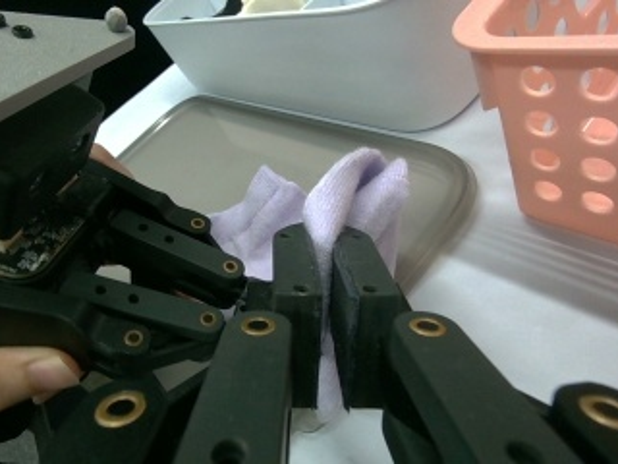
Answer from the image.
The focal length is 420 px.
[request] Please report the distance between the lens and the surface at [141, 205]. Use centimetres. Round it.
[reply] 15 cm
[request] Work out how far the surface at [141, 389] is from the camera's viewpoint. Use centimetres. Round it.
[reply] 6 cm
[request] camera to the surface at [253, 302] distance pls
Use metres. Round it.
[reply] 0.14 m
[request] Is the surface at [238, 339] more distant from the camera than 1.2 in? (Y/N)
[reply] Y
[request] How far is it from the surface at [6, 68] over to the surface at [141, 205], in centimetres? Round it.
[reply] 6 cm
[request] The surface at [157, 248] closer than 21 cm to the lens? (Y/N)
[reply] Y
